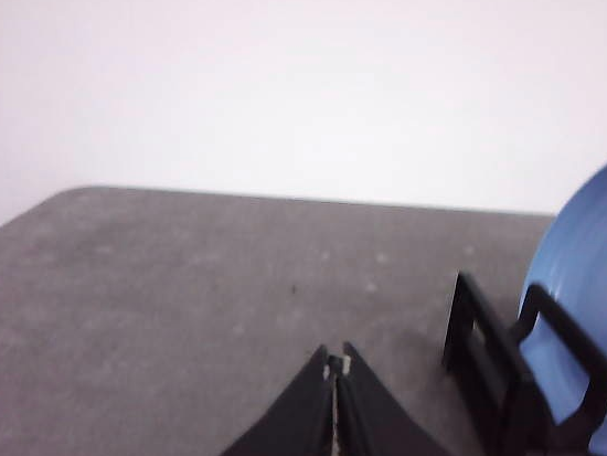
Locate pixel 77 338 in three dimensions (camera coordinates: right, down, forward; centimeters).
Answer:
(-17.8, 8.8, 41.0)

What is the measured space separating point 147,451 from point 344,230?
395mm

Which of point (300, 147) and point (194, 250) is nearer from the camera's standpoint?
point (194, 250)

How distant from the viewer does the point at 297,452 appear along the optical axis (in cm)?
7.8

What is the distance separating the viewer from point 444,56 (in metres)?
0.661

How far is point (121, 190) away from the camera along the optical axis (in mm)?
759

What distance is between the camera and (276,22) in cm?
66.3

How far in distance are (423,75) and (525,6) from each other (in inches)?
5.84

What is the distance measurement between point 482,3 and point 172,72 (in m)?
0.414

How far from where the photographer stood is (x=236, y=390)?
1.169ft

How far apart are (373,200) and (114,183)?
383 millimetres

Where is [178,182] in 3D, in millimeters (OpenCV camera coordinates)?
(-184, -66, 755)

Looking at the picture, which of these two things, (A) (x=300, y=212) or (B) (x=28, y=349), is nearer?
(B) (x=28, y=349)

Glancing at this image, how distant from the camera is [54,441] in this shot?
31.0cm

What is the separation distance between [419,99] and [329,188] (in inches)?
7.04

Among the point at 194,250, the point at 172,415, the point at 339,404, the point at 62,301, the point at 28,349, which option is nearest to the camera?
the point at 339,404

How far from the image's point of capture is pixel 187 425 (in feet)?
1.062

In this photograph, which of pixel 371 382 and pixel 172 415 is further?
pixel 172 415

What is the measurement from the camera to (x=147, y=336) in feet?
1.359

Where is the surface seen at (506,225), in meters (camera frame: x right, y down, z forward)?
(0.281, -0.003, 0.682)

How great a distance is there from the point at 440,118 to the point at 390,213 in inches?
5.89

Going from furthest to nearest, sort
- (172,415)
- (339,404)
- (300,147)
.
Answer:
1. (300,147)
2. (172,415)
3. (339,404)

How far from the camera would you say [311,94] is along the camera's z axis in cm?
69.6
